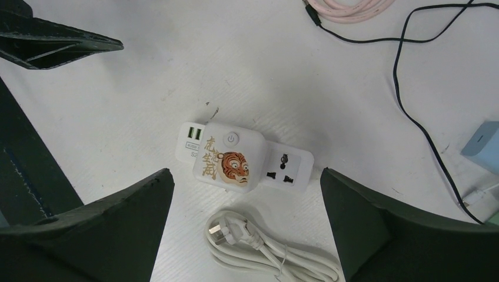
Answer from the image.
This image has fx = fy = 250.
Question: Which horizontal way, in image terms, does the white socket strip located at [286, 167] need to be moved to align with the gripper?
Answer: left

Question: Would translating the gripper in the image's +x direction increase its horizontal distance from the tiger-faced cube plug located at [228, 157]?
Answer: yes

